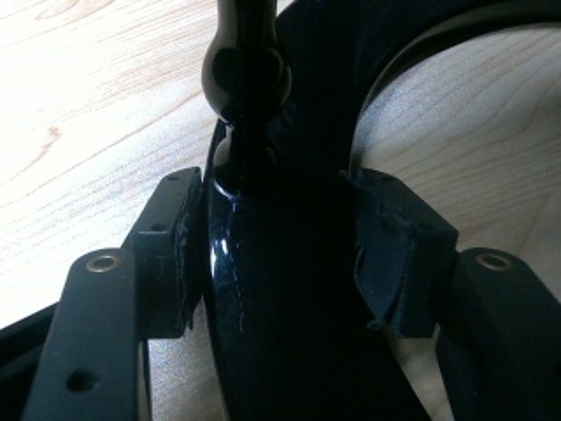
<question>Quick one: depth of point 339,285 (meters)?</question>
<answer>0.096</answer>
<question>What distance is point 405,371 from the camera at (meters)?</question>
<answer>0.091</answer>
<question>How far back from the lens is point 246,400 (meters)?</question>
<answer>0.082</answer>
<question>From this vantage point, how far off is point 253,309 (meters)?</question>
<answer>0.090</answer>
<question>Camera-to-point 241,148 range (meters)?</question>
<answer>0.092</answer>
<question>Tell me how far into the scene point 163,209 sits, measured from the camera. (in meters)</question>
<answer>0.082</answer>
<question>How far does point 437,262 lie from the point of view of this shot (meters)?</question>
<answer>0.076</answer>
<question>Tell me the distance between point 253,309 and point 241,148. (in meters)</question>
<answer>0.039</answer>
